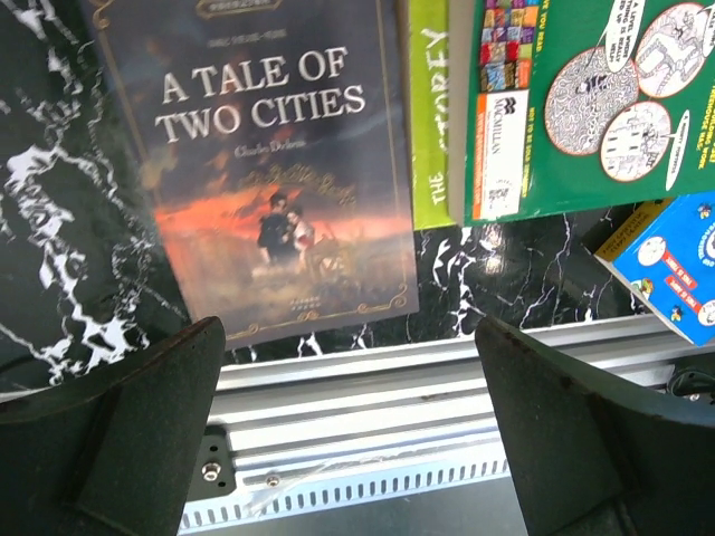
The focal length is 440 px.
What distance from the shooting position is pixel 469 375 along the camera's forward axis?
1.197ft

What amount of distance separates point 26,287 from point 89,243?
0.049 metres

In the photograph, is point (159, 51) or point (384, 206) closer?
point (159, 51)

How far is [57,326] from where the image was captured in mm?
277

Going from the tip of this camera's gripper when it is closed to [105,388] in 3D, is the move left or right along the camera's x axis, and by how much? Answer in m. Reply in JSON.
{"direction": "left", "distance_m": 0.048}

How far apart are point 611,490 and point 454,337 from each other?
27.2 cm

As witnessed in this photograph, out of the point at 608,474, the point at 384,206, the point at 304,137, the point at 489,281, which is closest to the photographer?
the point at 608,474

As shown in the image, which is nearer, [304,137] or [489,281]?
[304,137]

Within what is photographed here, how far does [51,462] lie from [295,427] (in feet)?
0.988

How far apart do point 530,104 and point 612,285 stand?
0.650 ft

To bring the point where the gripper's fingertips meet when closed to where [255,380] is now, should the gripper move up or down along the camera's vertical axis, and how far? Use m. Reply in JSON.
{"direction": "down", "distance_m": 0.062}

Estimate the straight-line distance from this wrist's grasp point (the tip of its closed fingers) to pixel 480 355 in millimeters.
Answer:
44

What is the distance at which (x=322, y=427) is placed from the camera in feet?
1.165

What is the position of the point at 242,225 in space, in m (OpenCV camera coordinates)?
(-0.067, -0.027, 0.251)

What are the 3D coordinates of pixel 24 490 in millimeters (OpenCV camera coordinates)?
(-47, 31, 60)

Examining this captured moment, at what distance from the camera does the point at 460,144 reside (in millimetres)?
235

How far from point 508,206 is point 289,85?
0.137 meters

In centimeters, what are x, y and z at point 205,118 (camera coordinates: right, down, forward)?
(-8.0, -7.9, 22.4)

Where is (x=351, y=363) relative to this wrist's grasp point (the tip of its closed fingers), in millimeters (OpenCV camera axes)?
(-4, 51, 187)

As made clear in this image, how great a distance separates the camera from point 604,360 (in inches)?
15.18

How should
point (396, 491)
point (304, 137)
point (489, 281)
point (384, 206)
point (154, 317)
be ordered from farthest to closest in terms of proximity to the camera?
point (396, 491), point (489, 281), point (154, 317), point (384, 206), point (304, 137)

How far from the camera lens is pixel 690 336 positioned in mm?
357

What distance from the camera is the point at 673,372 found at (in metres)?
0.411

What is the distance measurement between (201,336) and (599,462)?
10.4 cm

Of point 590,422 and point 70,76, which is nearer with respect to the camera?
point 590,422

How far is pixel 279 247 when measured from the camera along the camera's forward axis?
10.24 inches

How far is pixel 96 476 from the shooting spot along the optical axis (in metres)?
0.076
